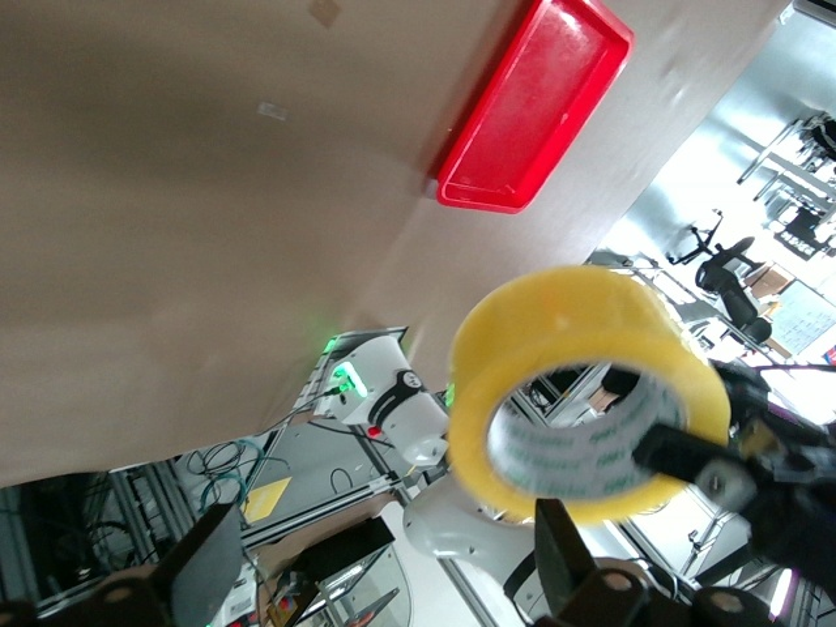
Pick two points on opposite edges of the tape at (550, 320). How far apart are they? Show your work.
True size ≈ 17.9 cm
Opposite edges: (452, 388), (728, 401)
Apparent size = sqrt((728 - 452)^2 + (401 - 388)^2) = 276 px
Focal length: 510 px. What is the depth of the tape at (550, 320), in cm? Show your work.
Distance = focal length * true size / apparent size = 510 * 17.9 / 276 = 33.1 cm
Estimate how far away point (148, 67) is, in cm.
43.7
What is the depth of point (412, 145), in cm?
70.1
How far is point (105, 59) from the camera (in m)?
0.415
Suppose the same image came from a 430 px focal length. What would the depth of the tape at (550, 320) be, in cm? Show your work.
Distance = focal length * true size / apparent size = 430 * 17.9 / 276 = 27.9 cm
